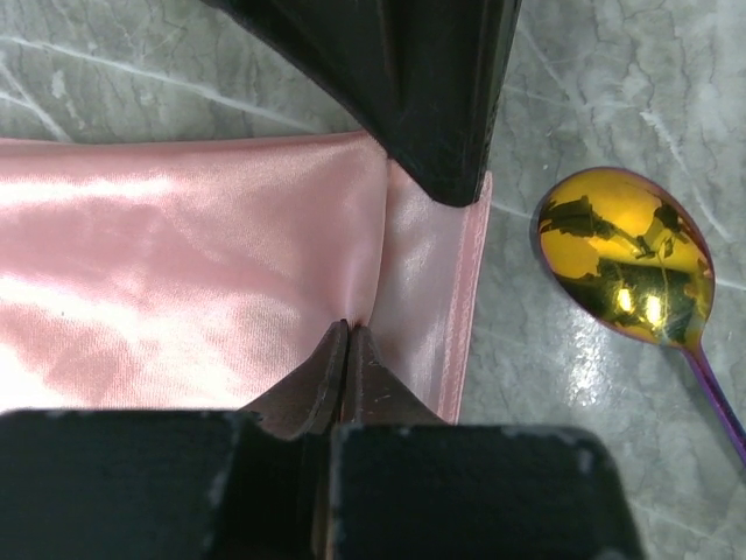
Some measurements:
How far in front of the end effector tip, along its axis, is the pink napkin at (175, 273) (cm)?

Close to 2.0 cm.

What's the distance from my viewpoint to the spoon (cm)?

I'd say 12.8 cm.

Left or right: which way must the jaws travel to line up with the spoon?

From what I can see, right.

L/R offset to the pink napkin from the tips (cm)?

6.2 cm left, approximately.

